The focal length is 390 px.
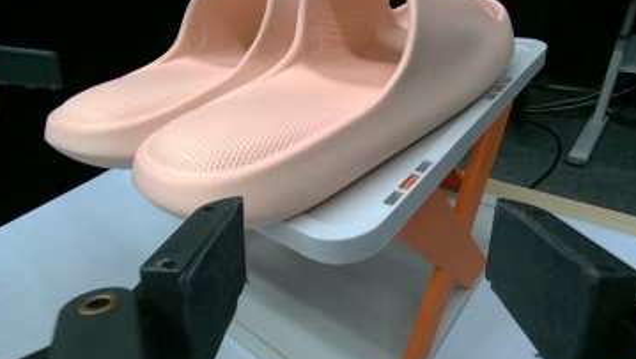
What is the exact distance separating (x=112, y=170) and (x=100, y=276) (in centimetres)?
23.5

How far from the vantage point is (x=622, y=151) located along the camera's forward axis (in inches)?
60.05

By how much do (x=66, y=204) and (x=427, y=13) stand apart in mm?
547

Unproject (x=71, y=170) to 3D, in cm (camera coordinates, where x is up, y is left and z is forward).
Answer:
(2.3, 66.9, 105.9)

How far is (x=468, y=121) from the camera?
203 mm

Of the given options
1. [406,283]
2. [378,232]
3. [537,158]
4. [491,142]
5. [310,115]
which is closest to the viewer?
[378,232]

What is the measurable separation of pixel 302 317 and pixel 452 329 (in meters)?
0.121

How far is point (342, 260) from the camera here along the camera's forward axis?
14.7 cm

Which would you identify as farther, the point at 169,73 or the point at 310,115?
the point at 169,73

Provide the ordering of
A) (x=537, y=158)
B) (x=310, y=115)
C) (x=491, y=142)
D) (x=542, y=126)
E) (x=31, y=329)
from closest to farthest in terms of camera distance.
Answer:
(x=310, y=115)
(x=491, y=142)
(x=31, y=329)
(x=537, y=158)
(x=542, y=126)

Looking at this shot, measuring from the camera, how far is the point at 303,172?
0.494 feet

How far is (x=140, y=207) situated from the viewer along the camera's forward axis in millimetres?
502

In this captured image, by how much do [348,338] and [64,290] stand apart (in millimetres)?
305

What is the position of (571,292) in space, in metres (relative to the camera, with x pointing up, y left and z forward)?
(-0.020, -0.045, 0.065)

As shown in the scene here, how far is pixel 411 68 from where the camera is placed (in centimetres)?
17.5

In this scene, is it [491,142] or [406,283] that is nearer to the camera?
[491,142]

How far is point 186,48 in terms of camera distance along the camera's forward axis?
28.6cm

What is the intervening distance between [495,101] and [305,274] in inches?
8.68

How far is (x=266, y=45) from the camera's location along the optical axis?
0.242 m

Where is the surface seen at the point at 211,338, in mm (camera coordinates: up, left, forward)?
(-32, 21, 75)

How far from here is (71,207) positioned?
0.526 metres

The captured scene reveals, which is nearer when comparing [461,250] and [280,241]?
[280,241]

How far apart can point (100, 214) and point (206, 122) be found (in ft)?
1.367
